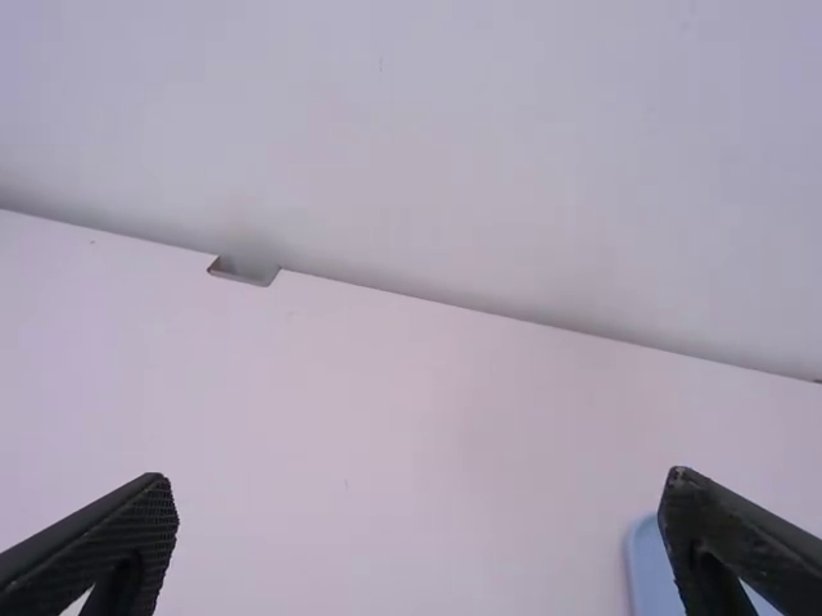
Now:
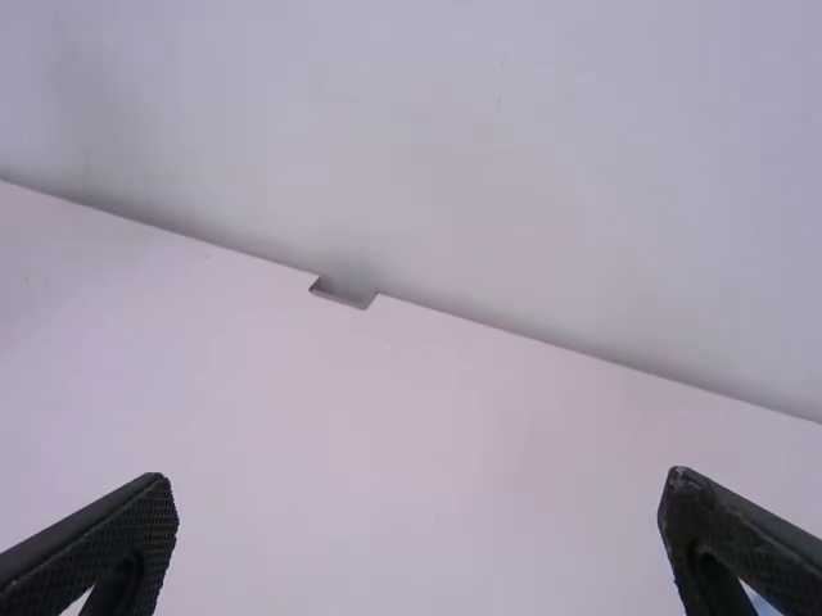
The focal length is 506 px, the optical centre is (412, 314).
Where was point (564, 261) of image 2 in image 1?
[461, 221]
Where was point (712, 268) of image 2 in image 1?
[598, 219]
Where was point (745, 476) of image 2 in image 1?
[638, 413]
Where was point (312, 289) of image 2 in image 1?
[210, 269]
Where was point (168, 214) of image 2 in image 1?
[42, 201]
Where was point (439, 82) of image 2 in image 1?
[316, 42]
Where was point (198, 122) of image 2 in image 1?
[59, 95]
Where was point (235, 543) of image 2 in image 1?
hidden
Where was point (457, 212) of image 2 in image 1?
[351, 179]
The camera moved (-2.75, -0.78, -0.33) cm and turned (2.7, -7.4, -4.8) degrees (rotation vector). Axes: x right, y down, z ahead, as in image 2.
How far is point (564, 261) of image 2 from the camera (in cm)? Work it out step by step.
In image 1: (461, 221)
Lens distortion: small
Without the rotation = (461, 221) rotated by (-2.7, 7.4, 4.8) degrees = (534, 251)
Disparity in x = 534 − 564 = -30 px
Pixels from centre = 534 − 412 = 122 px
Depth = (focal length × move right − pixels from centre × move ahead) ÷ disparity = (506 × (-2.75) − 122 × (-0.33)) ÷ (-30) = (-1391.5 − (-40.26)) ÷ (-30) = -1351.24 ÷ (-30) = 45.0 cm
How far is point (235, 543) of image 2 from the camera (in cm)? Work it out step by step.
In image 1: hidden, so can't triangulate
Estimated depth ≈ 31.0 cm
